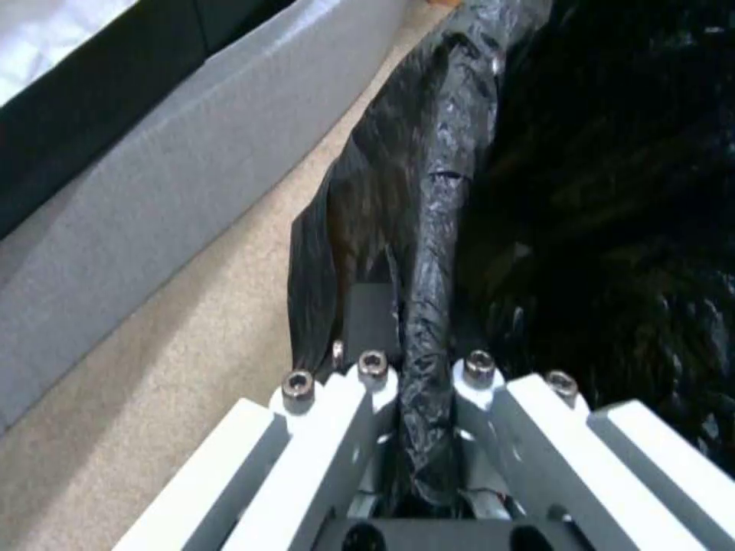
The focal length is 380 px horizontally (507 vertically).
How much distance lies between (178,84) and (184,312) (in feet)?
0.75

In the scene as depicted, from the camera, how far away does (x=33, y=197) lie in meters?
0.35

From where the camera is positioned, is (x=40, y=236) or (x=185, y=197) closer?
(x=40, y=236)

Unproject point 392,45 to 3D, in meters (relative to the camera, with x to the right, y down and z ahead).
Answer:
(0.058, -0.396, 0.855)

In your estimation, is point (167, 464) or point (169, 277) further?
point (169, 277)

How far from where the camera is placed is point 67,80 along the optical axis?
34.2cm

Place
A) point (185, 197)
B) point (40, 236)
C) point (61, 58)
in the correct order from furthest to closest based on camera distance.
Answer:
point (185, 197)
point (40, 236)
point (61, 58)

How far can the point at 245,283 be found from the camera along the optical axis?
1.805 ft

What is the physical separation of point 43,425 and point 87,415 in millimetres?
47

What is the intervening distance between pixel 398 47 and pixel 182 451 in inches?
29.76

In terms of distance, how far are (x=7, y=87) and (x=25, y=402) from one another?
29.8cm

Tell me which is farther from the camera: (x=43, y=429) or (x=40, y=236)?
(x=43, y=429)

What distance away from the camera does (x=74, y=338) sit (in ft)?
1.50

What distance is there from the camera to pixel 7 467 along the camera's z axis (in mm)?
415

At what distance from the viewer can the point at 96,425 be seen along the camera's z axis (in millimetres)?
445

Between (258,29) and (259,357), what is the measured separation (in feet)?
1.15

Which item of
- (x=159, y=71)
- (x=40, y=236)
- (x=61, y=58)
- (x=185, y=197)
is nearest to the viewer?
(x=61, y=58)

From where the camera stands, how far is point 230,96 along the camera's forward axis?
504 millimetres

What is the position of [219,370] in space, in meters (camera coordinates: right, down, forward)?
(-0.192, 0.092, 0.484)

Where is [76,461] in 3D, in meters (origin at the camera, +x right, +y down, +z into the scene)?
(-0.334, 0.160, 0.424)

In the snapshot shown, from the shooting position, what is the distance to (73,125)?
36.1 cm

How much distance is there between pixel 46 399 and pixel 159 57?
0.34 metres

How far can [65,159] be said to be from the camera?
0.37m
